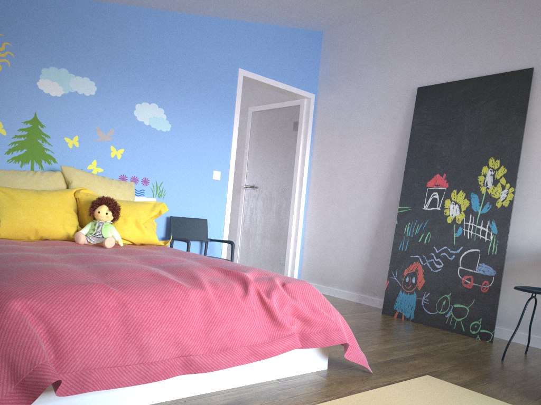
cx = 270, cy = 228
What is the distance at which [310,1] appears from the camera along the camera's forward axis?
4.00m

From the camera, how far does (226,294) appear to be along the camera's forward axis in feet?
6.46

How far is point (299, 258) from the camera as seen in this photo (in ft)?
16.9

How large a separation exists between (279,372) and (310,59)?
3818mm

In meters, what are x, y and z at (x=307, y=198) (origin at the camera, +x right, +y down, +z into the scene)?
(0.41, -0.33, 5.15)

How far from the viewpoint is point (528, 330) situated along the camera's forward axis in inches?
132

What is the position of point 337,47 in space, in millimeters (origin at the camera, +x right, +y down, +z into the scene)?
(712, -1916, 4942)

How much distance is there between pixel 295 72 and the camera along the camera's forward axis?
16.1 ft

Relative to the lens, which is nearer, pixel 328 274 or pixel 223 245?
pixel 223 245

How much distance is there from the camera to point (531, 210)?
339 cm

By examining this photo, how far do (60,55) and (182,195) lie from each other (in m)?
1.44

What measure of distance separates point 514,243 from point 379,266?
123cm

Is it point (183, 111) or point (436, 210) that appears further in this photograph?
point (183, 111)

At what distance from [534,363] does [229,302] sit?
6.84 feet

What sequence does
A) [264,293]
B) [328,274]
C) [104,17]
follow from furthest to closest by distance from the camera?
[328,274], [104,17], [264,293]

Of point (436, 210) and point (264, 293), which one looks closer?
point (264, 293)

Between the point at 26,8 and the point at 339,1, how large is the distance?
2489 millimetres

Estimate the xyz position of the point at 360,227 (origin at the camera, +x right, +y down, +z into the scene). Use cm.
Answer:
(88, -1, 458)

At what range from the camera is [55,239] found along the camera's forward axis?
285cm

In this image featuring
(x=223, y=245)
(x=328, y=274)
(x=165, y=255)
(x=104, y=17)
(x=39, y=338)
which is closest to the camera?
(x=39, y=338)

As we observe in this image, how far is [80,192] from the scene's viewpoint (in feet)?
10.0

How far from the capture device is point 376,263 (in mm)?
4398

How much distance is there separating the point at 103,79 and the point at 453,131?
111 inches
